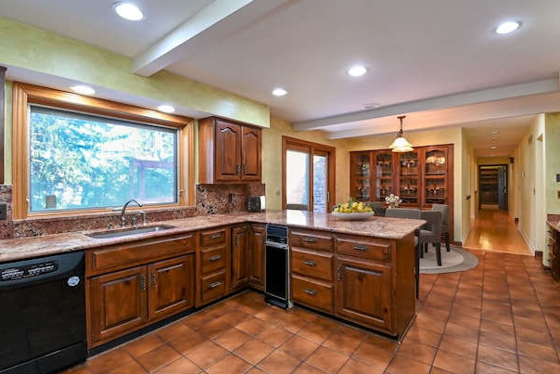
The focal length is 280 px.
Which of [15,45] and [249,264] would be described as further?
[249,264]

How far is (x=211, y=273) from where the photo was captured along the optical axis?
9.24 ft

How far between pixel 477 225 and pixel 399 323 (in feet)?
24.0

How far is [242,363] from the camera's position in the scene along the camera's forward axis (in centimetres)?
196

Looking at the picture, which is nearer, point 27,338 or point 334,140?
point 27,338

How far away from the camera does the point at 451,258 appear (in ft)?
14.4

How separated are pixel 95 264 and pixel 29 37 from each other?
5.41ft

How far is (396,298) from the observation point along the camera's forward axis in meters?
2.12

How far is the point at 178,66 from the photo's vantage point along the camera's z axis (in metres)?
2.62

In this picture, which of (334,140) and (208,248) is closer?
(208,248)

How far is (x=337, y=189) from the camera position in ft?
20.4

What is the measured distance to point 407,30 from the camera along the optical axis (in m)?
1.96

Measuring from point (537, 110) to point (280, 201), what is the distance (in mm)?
3729

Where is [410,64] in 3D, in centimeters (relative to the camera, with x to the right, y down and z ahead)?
(119, -111, 251)

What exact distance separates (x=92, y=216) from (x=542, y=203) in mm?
5686

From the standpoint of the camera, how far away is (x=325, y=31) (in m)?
1.99

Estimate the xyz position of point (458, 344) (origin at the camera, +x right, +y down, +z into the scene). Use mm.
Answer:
(1359, 1199, 2114)

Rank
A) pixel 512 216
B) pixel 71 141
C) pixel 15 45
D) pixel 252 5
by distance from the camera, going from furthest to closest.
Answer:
pixel 512 216 → pixel 71 141 → pixel 15 45 → pixel 252 5

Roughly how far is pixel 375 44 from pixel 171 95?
1.93 metres

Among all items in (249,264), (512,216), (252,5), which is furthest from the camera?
(512,216)

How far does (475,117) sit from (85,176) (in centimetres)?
495

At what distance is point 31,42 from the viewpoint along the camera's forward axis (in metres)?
1.98

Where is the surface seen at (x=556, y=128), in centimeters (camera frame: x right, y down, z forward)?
(385, -81, 382)
